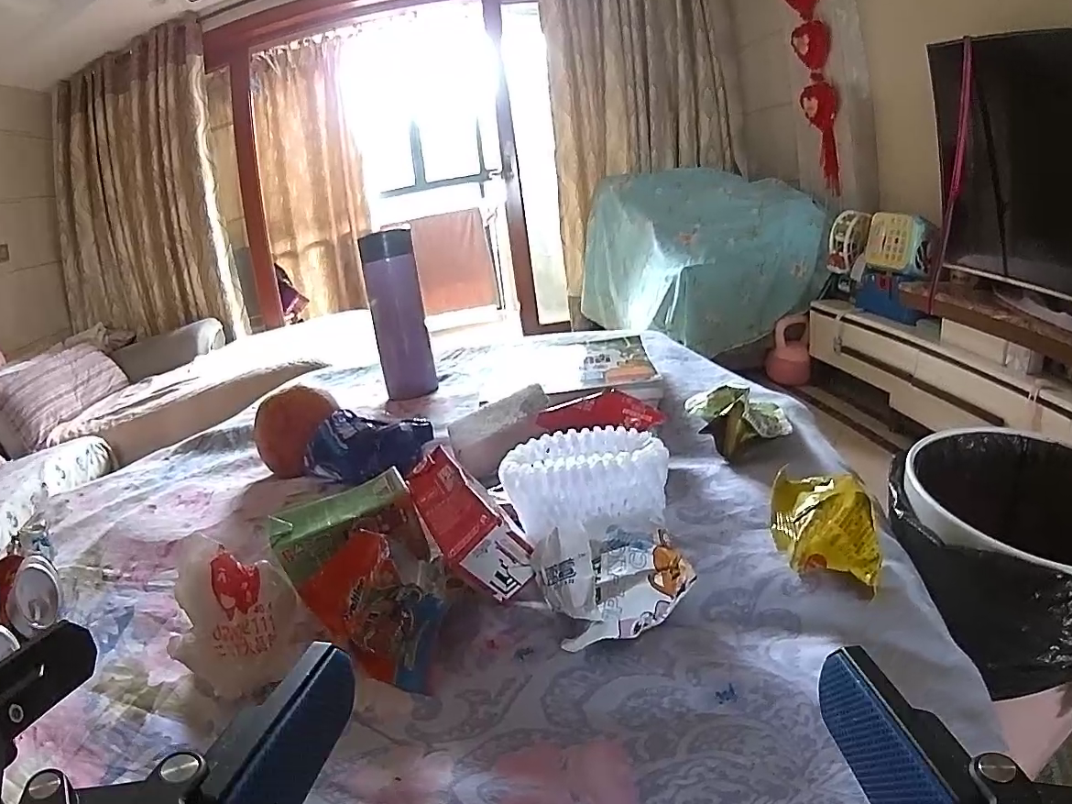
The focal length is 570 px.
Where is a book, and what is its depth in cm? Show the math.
Position in the image: (568, 370)
Endpoints: (505, 369), (655, 368)
Size in pixels = √((655 − 505)² + (369 − 368)²) = 150 px
Actual size ≈ 14.1 cm
Depth = focal length × actual size / size in pixels = 570 × 14.1 / 150 = 53.6 cm
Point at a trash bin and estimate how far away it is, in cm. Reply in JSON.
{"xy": [1056, 594], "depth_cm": 18.8}
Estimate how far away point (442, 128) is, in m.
3.081
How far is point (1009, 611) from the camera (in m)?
0.208
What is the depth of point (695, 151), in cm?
232.2
